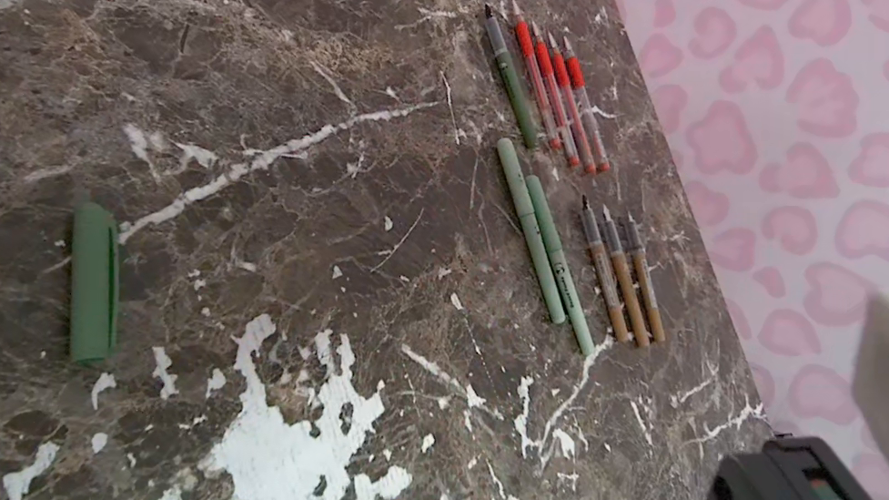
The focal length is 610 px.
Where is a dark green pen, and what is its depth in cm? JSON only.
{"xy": [492, 25], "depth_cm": 53.0}
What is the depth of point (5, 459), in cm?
21.2
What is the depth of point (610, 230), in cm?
56.5
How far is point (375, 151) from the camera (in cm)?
38.7
